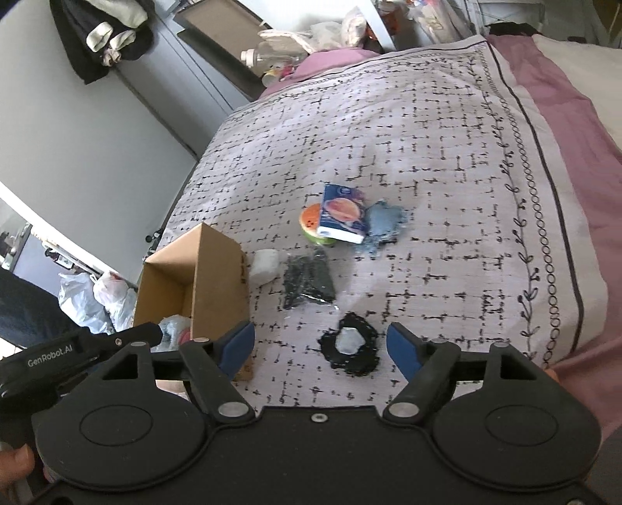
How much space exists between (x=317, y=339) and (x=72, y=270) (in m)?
1.700

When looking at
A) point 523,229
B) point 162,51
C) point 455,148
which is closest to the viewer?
point 523,229

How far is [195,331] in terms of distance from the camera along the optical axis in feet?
0.903

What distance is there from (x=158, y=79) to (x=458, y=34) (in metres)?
1.472

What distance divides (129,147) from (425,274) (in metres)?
1.677

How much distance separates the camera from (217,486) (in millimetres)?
34

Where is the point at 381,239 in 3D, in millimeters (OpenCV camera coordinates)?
(69, -18, 313)

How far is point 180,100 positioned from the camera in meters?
1.332

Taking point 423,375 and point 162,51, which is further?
point 162,51

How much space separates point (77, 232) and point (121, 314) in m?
0.485

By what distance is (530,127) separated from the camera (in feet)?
0.991

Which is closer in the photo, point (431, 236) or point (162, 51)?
point (431, 236)

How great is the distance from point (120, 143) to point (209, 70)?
63.2cm

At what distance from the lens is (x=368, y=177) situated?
38.3cm

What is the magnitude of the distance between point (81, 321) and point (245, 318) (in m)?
1.524

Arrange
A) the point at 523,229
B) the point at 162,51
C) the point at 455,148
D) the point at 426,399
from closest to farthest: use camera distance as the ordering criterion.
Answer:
1. the point at 426,399
2. the point at 523,229
3. the point at 455,148
4. the point at 162,51

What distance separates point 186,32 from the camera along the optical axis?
0.665 m

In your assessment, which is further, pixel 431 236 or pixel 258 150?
pixel 258 150

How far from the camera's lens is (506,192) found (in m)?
0.281

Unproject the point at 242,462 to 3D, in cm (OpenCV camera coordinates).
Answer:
(-1.4, 3.7, 4.1)

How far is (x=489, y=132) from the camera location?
1.074ft

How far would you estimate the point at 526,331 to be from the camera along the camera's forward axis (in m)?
0.209

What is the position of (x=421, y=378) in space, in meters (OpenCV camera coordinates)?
(0.027, 0.032, 0.068)
